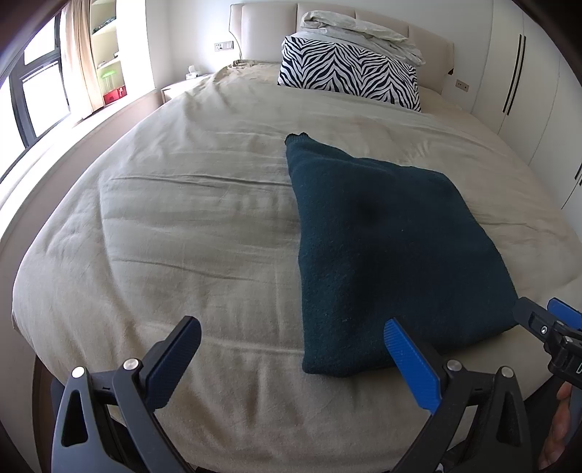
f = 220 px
How far away does the surface at (157, 350) sit from the point where this was shot? Use a full sentence.
From where the picture was taken, the surface at (157, 350) is about 2.8 inches away.

Which is closer to where the photo was taken from, the surface at (342, 309) or the surface at (377, 135)? Use a full sentence.
Between the surface at (377, 135) and the surface at (342, 309), the nearer to the camera turns out to be the surface at (342, 309).

Distance from camera: which is greater, the surface at (291, 234) or the surface at (313, 429)? Use a full sentence.
Between the surface at (291, 234) and the surface at (313, 429), the object deeper in the scene is the surface at (291, 234).

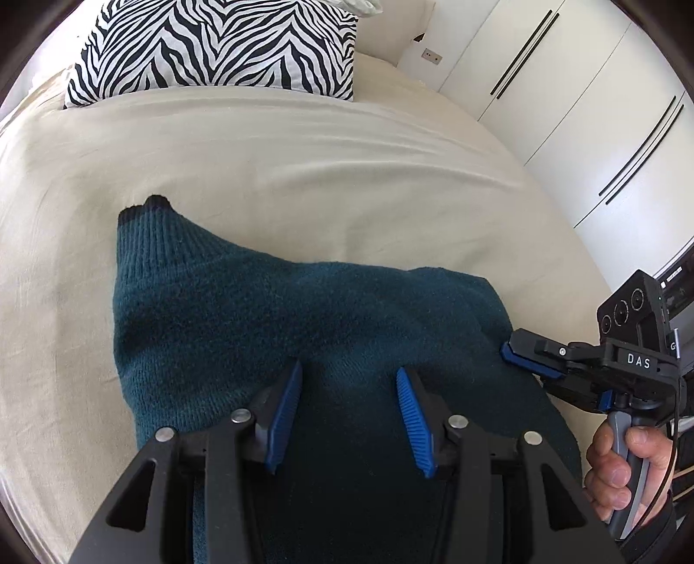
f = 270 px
How far away does the surface at (532, 133) sit from the point where this was shot? Use a full sentence.
From where the picture was taken, the surface at (532, 133) is about 43.4 inches away.

Which is closer to where the photo was taken from, the surface at (307, 363) or the surface at (527, 125)? Use a full sentence.
Between the surface at (527, 125) and the surface at (307, 363), the nearer to the camera turns out to be the surface at (307, 363).

Distance from camera: which is greater, the surface at (208, 160) or the surface at (162, 285)? Use a full sentence.
Between the surface at (208, 160) and the surface at (162, 285), the object deeper in the scene is the surface at (208, 160).

